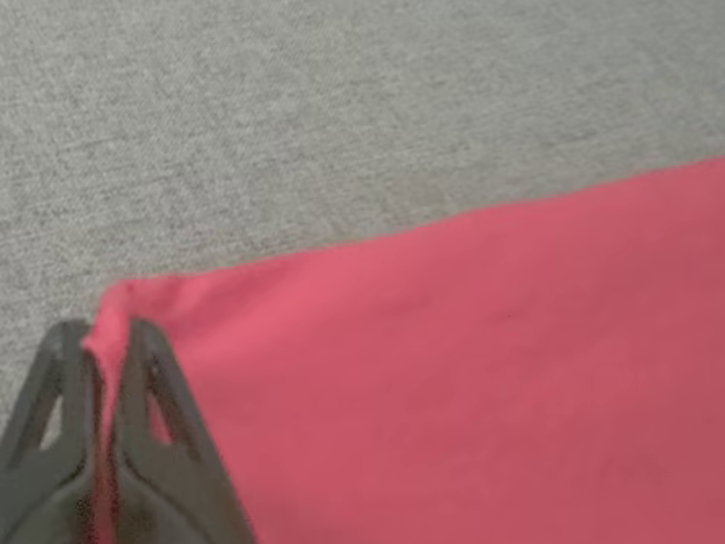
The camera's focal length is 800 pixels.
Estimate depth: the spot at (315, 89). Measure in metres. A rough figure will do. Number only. 0.18
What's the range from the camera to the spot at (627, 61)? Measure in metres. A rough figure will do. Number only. 0.23
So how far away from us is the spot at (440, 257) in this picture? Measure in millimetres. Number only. 167
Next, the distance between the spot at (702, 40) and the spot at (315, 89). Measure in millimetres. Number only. 121
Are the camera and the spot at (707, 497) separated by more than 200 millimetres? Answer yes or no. No
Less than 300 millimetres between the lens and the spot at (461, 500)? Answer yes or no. Yes
